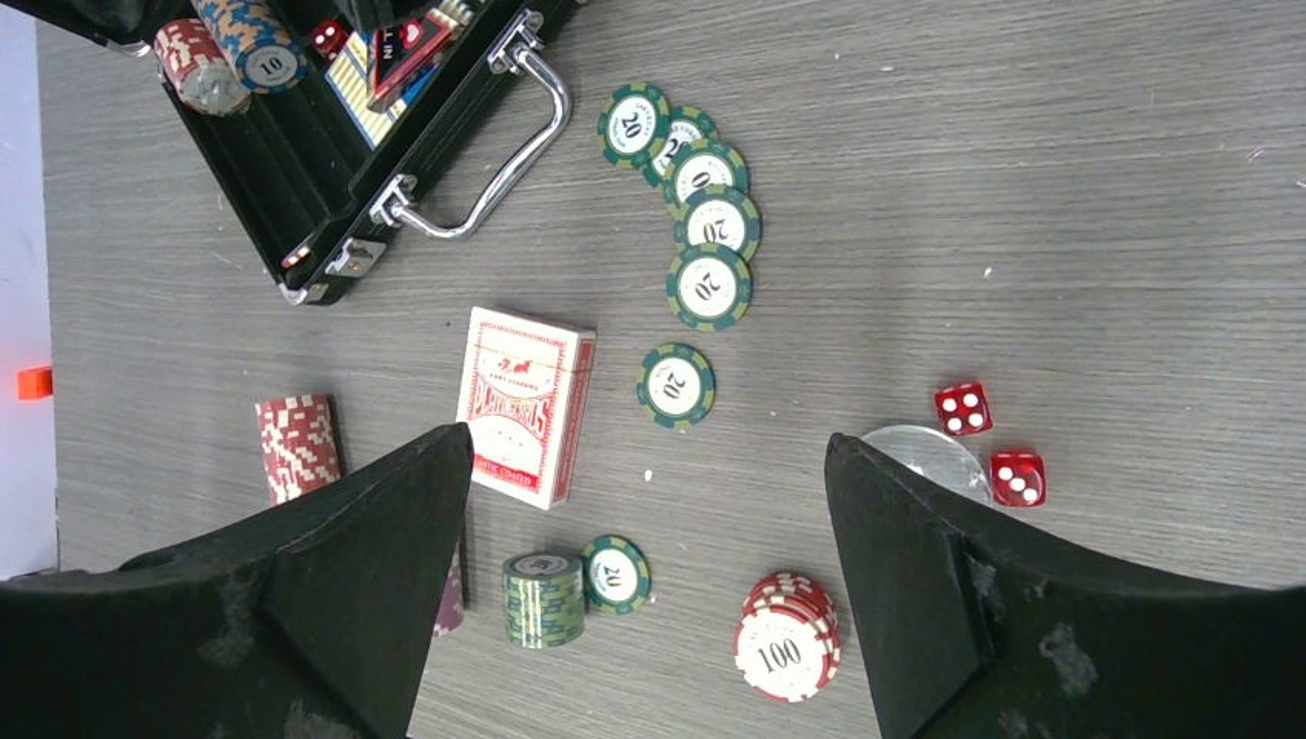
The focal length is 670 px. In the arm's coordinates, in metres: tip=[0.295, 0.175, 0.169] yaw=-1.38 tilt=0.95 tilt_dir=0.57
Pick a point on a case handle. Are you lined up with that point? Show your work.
Case handle: at (515, 53)
Spot straight below the gripper: (815, 403)
Offset right in the image ≈ -0.130 m
Offset up in the image ≈ 0.161 m
Image right, in the arm's axes = (cos(yaw), sin(yaw)) = (cos(-1.38), sin(-1.38)) = (0.190, -0.982)
Image up, in the arm's axes = (-sin(yaw), cos(yaw)) = (0.982, 0.190)
Move = offset right × image right + offset up × image up = -0.130 × (0.190, -0.982) + 0.161 × (0.982, 0.190) = (0.133, 0.158) m
Target = tip + move = (0.295, 0.175) + (0.133, 0.158) = (0.428, 0.333) m
Length of the move = √(0.133² + 0.158²) = 0.207 m
Lined up (within 0.02 m)? 0.207 ≥ 0.02, so no
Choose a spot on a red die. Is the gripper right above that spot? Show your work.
Red die: at (1014, 465)
Spot straight below the gripper: (815, 403)
Offset right in the image ≈ 0.077 m
Offset up in the image ≈ -0.019 m
Image right, in the arm's axes = (cos(yaw), sin(yaw)) = (cos(-1.38), sin(-1.38)) = (0.190, -0.982)
Image up, in the arm's axes = (-sin(yaw), cos(yaw)) = (0.982, 0.190)
Move = offset right × image right + offset up × image up = 0.077 × (0.190, -0.982) + (-0.019) × (0.982, 0.190) = (-0.004, -0.079) m
Target = tip + move = (0.295, 0.175) + (-0.004, -0.079) = (0.291, 0.096) m
Length of the move = √((-0.004)² + (-0.079)²) = 0.079 m
Lined up (within 0.02 m)? 0.079 ≥ 0.02, so no
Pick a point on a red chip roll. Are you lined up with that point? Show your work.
Red chip roll: at (301, 461)
Spot straight below the gripper: (815, 403)
Offset right in the image ≈ -0.298 m
Offset up in the image ≈ -0.043 m
Image right, in the arm's axes = (cos(yaw), sin(yaw)) = (cos(-1.38), sin(-1.38)) = (0.190, -0.982)
Image up, in the arm's axes = (-sin(yaw), cos(yaw)) = (0.982, 0.190)
Move = offset right × image right + offset up × image up = -0.298 × (0.190, -0.982) + (-0.043) × (0.982, 0.190) = (-0.099, 0.284) m
Target = tip + move = (0.295, 0.175) + (-0.099, 0.284) = (0.196, 0.459) m
Length of the move = √((-0.099)² + 0.284²) = 0.301 m
Lined up (within 0.02 m)? 0.301 ≥ 0.02, so no
